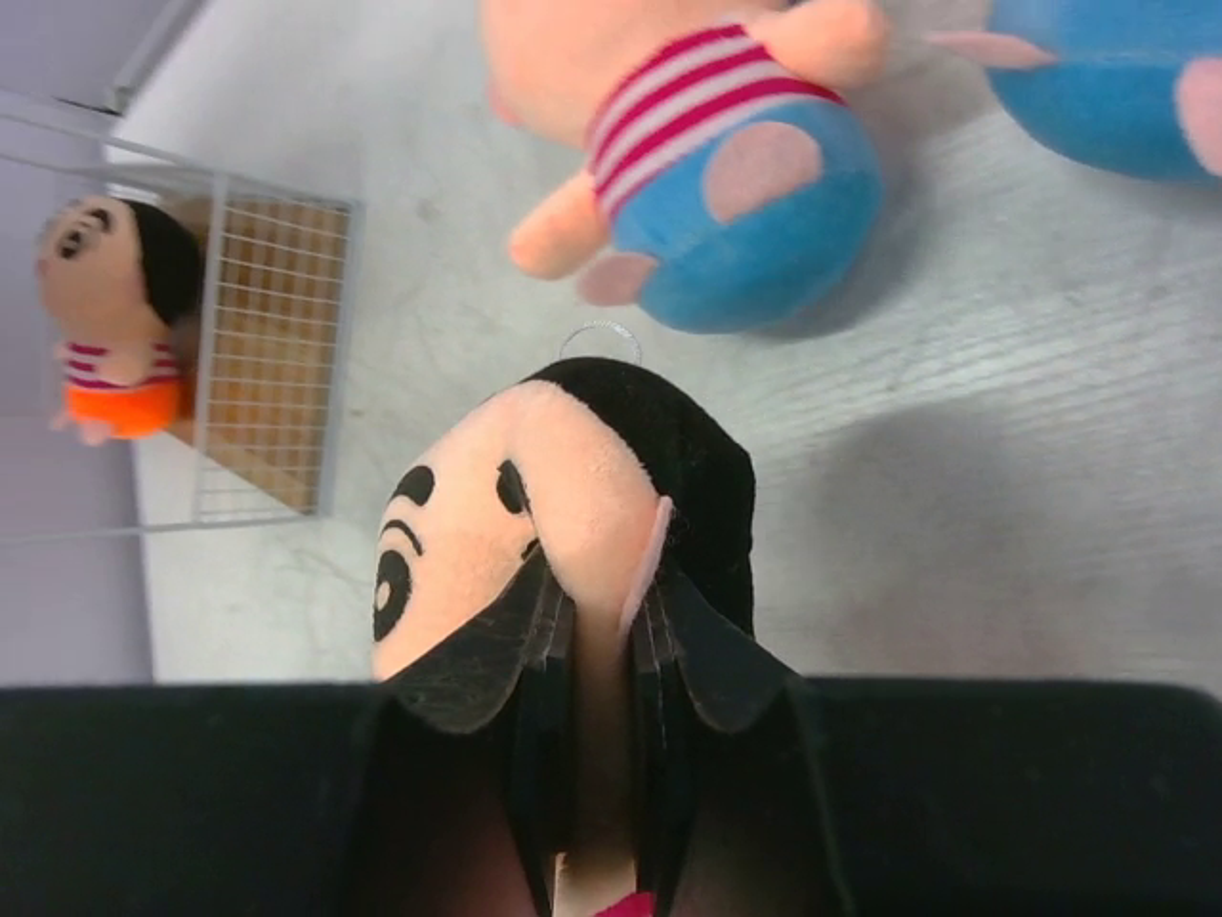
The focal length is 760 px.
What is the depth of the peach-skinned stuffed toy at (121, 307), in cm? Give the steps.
True span ~ 16.9 cm
Endpoints: (121, 199), (121, 438)
Apparent span = 438 - 199 = 239 px
Distance = focal length * true span / apparent span = 760 * 16.9 / 239 = 53.7 cm
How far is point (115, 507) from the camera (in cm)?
71.1
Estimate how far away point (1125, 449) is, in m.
0.20
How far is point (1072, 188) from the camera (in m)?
0.21
